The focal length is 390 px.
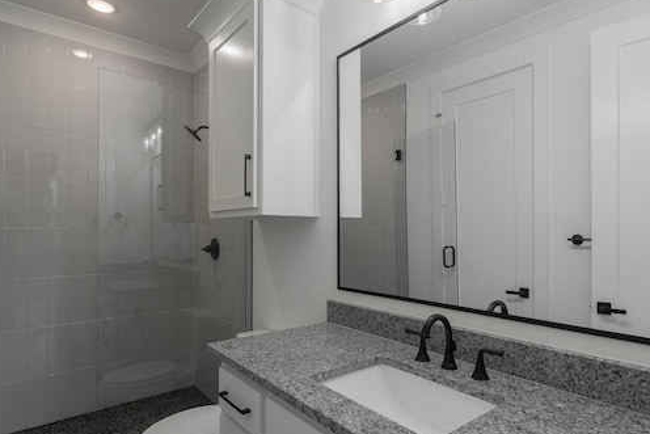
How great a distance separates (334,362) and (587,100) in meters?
0.95

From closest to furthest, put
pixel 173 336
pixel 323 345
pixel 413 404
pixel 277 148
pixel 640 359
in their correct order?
pixel 640 359
pixel 413 404
pixel 323 345
pixel 277 148
pixel 173 336

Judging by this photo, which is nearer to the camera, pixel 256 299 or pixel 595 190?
pixel 595 190

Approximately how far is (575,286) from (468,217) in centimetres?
35

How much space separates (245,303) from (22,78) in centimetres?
181

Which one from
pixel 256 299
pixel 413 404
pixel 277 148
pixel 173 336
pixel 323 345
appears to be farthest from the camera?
pixel 173 336

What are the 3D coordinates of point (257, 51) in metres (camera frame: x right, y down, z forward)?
(-0.25, -0.63, 1.54)

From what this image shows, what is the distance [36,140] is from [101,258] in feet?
2.54

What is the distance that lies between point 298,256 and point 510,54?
1.21m

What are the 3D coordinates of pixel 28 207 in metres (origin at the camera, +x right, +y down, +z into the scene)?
(-1.70, -0.05, 2.35)

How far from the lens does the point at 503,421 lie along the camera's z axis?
757mm

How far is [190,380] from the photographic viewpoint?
9.23 ft

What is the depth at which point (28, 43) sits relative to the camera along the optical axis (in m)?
2.38

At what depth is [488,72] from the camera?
3.63 ft

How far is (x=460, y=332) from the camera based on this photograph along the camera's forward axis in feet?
3.69

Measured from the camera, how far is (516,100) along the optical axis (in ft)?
3.37

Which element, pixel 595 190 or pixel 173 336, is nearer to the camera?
pixel 595 190

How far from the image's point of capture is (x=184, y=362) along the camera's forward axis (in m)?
2.80

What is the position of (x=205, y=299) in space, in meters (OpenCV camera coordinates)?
(-0.83, 0.58, 2.75)

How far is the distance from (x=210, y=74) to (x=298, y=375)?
1480mm

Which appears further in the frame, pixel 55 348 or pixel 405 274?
pixel 55 348

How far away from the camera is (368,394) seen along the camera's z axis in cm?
109

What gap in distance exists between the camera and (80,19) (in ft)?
8.05
